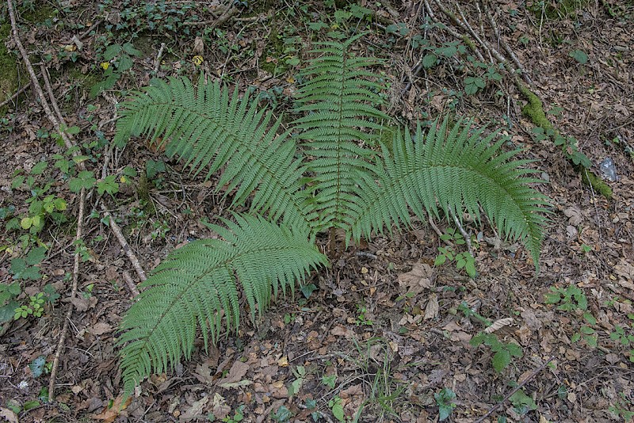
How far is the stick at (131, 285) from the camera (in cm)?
277.0
